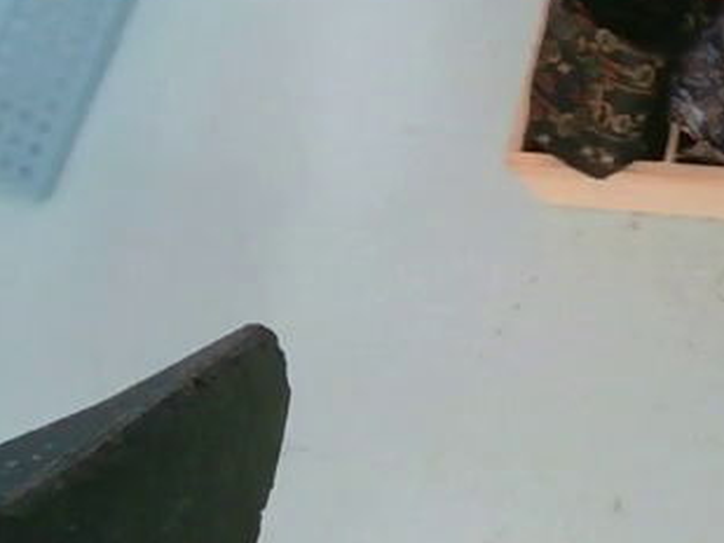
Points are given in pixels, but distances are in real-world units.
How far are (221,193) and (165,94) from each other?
91 millimetres

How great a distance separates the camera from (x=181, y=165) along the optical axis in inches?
25.24

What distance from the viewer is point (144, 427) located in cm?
11.3

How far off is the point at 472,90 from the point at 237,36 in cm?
17.3

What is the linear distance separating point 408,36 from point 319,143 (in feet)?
0.267

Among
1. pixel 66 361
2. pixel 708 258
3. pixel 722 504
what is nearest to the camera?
pixel 722 504

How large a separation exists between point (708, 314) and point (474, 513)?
0.475ft

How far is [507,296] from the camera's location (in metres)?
0.508

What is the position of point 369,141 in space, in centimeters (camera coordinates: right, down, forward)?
(0.6, -7.4, 58.0)

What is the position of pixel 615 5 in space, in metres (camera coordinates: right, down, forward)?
(0.115, -0.121, 0.443)

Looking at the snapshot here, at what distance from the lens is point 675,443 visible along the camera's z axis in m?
0.443

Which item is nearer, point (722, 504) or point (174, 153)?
point (722, 504)

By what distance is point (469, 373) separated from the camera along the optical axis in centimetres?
50.4

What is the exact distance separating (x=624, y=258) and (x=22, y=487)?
418mm

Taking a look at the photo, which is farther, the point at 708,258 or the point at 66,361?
the point at 66,361

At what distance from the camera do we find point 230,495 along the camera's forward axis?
134 millimetres

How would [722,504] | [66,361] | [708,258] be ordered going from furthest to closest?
1. [66,361]
2. [708,258]
3. [722,504]

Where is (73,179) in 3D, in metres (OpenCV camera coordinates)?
(-0.173, -0.059, 0.679)

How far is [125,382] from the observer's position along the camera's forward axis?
0.607 metres

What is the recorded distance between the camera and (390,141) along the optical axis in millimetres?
573

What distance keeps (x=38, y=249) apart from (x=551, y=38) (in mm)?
369

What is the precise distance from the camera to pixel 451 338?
51.6 centimetres
